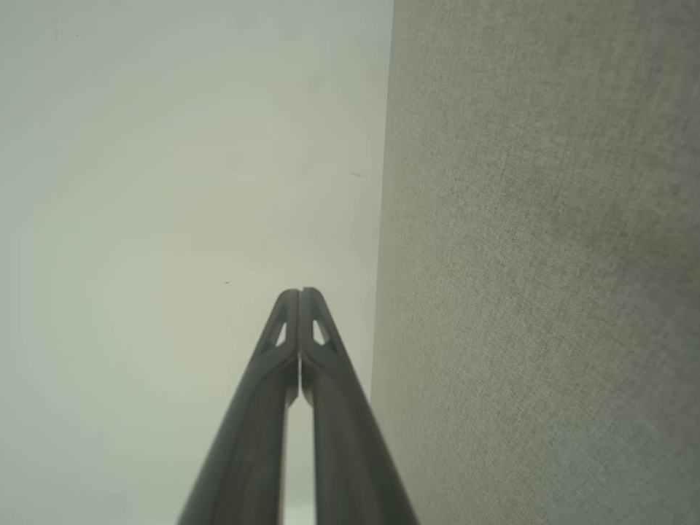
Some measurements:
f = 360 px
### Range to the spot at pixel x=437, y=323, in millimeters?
Looks like 303mm.

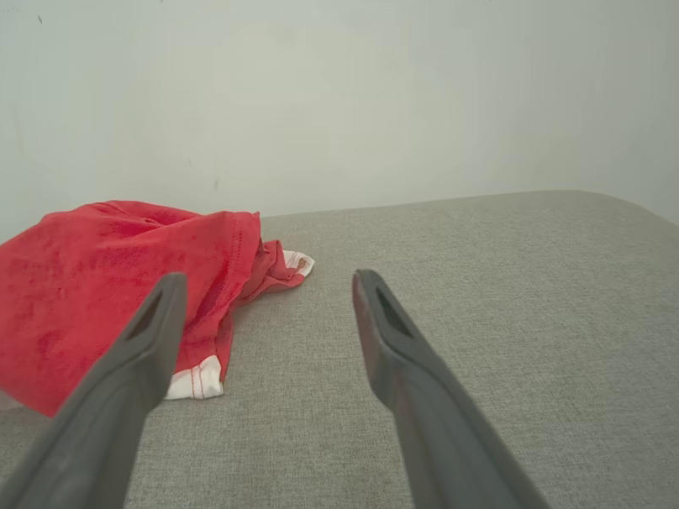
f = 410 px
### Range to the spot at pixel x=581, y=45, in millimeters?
Looks like 588mm.

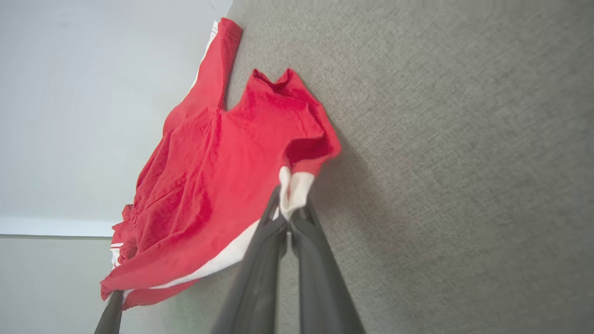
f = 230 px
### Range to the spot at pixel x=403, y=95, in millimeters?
Looks like 122mm.

